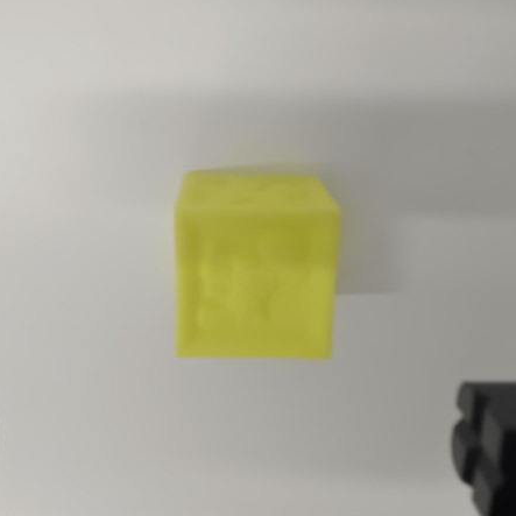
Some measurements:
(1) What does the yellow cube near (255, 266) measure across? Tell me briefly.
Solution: The yellow cube near (255, 266) is approximately 53 millimetres in width.
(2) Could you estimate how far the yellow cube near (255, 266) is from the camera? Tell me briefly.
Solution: Seen from the camera, the yellow cube near (255, 266) lies at a depth of 195 millimetres.
